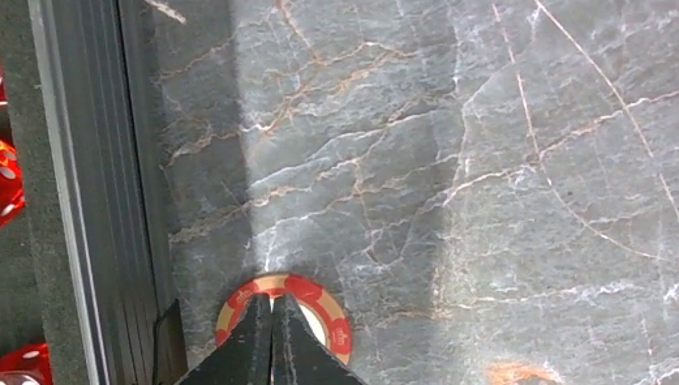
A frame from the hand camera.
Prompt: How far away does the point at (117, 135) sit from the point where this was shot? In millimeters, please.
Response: 129 mm

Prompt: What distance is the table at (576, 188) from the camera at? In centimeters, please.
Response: 15.2 cm

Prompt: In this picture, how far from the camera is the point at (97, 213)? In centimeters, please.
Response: 11.5 cm

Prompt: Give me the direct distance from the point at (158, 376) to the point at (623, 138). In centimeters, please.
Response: 13.2 cm

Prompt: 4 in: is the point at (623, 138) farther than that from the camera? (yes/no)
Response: yes

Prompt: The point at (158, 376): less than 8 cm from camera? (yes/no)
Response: no

